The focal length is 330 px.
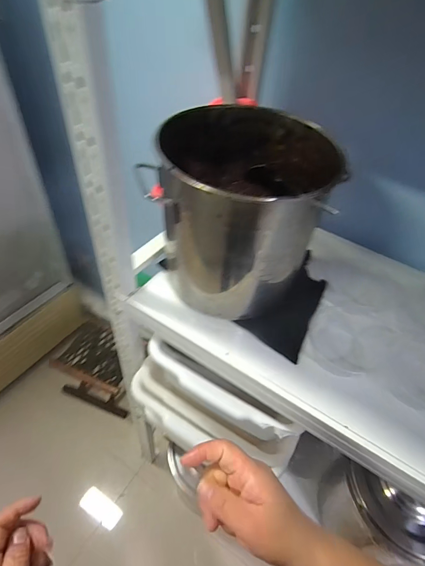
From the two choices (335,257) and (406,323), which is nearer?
(406,323)

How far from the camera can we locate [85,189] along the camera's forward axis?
0.43m

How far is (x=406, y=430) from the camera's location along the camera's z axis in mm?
450

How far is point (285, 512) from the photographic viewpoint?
286mm

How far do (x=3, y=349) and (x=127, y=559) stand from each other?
2.895 ft

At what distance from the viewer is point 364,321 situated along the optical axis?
564 millimetres

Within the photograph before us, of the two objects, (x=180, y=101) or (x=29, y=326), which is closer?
(x=180, y=101)

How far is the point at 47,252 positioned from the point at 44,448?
0.96 m

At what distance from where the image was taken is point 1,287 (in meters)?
1.15

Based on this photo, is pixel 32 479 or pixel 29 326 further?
pixel 32 479

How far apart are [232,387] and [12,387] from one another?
1303 mm

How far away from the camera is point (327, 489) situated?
2.586 ft

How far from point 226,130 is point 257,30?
18.8 centimetres

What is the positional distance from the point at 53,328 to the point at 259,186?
4.245 ft

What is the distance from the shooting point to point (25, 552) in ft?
1.01

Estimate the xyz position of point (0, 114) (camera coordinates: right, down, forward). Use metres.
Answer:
(-0.572, -0.455, 0.902)

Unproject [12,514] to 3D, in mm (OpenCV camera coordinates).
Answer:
(-190, 220, 318)

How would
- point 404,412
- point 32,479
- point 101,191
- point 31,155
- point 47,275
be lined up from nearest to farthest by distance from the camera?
point 101,191, point 404,412, point 31,155, point 47,275, point 32,479

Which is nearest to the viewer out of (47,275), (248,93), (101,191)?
(101,191)

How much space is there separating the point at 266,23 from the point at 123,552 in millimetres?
1548

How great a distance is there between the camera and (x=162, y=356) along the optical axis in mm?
592

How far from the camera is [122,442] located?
4.457 ft

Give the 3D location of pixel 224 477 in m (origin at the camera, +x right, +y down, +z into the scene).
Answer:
(0.011, 0.179, 0.308)
